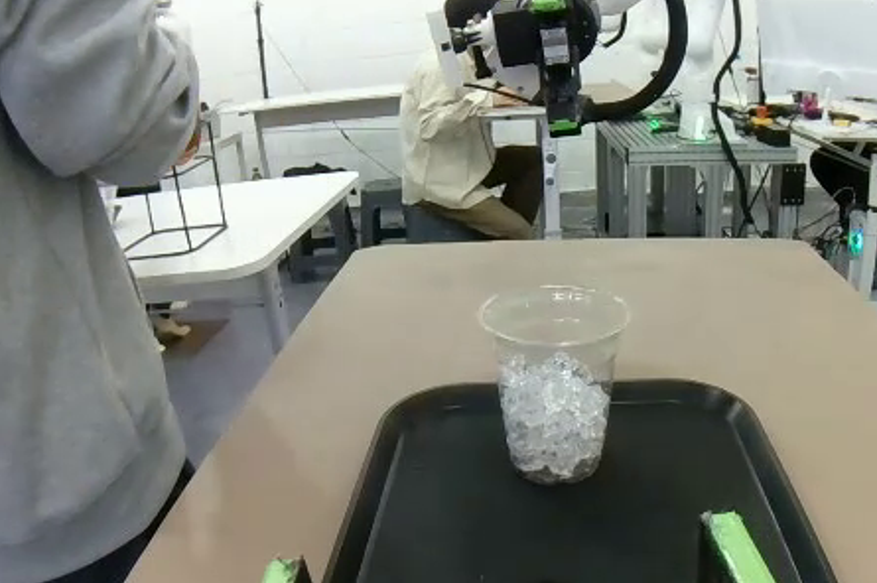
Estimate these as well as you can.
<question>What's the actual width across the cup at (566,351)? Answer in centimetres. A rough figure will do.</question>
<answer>roughly 7 centimetres</answer>
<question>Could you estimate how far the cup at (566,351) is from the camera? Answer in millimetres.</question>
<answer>Maybe 389 millimetres.</answer>
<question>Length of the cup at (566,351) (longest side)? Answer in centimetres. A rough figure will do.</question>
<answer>I'd guess 12 centimetres.</answer>
